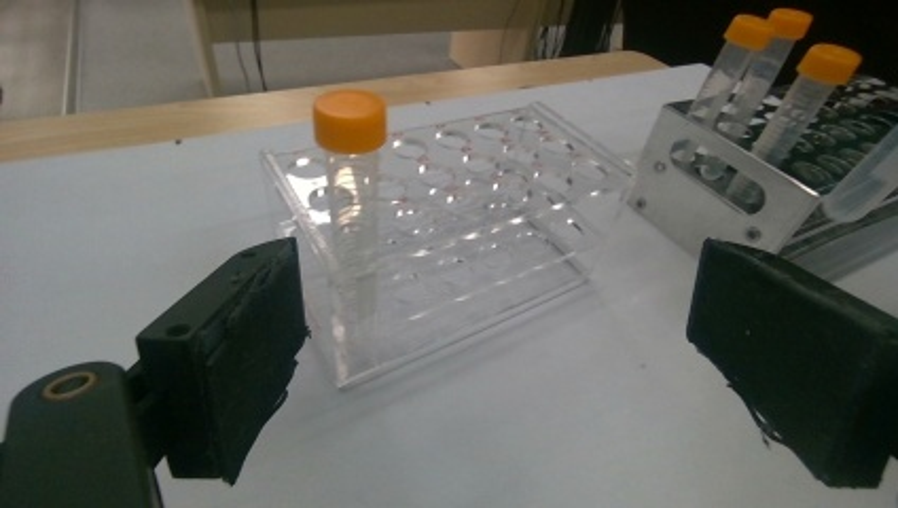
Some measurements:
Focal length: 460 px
Query: To pick up the orange cap at [350, 111], how wide is it across?
Result: 19 millimetres
